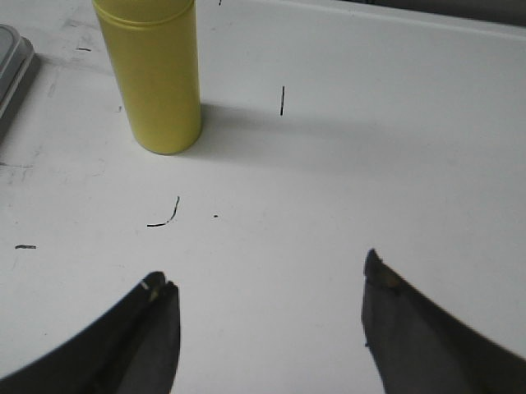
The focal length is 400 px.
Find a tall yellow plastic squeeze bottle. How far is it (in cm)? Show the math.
Position in the image: (149, 73)
Edges: (116, 78), (198, 73)
Apparent span = √((198 − 116)² + (78 − 73)²) = 82 px
Physical span ≈ 5.9 cm
Depth = focal length × physical span ÷ apparent span = 400 × 5.9 ÷ 82 = 28.8 cm
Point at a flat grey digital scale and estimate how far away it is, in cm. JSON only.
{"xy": [12, 70], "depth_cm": 36.0}
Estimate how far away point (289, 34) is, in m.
0.457
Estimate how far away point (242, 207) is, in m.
0.349
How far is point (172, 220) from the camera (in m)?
0.337
